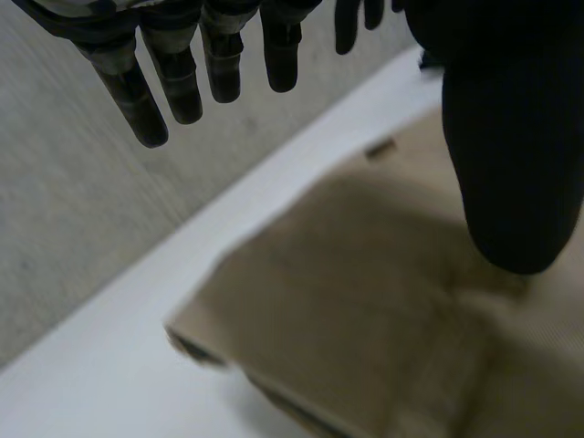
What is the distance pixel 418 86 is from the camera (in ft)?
1.777

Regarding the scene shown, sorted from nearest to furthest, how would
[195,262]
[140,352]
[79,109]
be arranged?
1. [140,352]
2. [195,262]
3. [79,109]

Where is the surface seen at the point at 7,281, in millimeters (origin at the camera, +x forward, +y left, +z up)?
(501, 402, -84)

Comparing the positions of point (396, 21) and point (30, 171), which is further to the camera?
point (396, 21)

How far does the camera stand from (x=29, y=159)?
0.498 metres

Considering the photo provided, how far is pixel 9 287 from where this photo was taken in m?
0.503

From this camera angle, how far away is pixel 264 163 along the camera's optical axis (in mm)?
670

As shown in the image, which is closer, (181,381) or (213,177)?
(181,381)

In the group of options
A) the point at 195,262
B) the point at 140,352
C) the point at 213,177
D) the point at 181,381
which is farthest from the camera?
the point at 213,177

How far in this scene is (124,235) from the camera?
22.59 inches

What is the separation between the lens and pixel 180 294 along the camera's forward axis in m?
0.392

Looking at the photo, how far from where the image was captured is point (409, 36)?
2.777 feet

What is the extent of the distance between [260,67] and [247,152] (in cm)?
16.0

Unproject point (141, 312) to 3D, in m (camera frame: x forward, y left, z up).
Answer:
(0.406, 0.172, -0.103)

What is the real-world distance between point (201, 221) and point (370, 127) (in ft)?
0.976

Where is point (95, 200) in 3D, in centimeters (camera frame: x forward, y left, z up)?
(54.7, 30.3, 3.4)

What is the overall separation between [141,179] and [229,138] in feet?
0.551

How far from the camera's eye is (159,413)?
9.78 inches

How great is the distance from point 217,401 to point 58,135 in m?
0.470

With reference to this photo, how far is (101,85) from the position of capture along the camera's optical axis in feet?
1.749

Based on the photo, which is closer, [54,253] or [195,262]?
[195,262]

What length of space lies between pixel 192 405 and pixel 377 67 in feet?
2.568

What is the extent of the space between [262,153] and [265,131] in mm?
42
